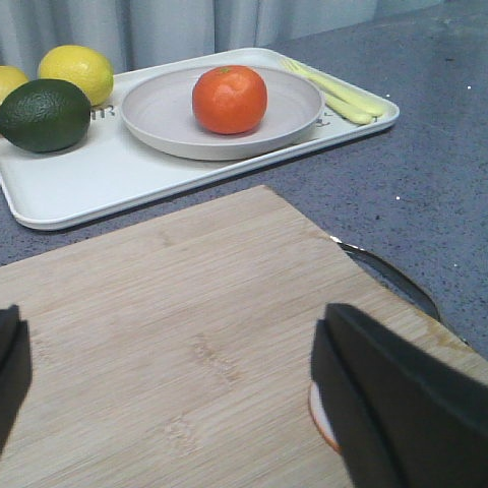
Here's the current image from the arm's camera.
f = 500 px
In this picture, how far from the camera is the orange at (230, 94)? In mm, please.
440 millimeters, roughly.

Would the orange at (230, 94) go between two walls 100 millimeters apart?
Yes.

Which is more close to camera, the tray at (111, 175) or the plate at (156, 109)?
Going with the tray.

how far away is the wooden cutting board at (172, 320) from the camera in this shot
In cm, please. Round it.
About 28 centimeters.

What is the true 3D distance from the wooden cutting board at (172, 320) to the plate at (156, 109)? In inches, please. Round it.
Estimated: 13 inches.

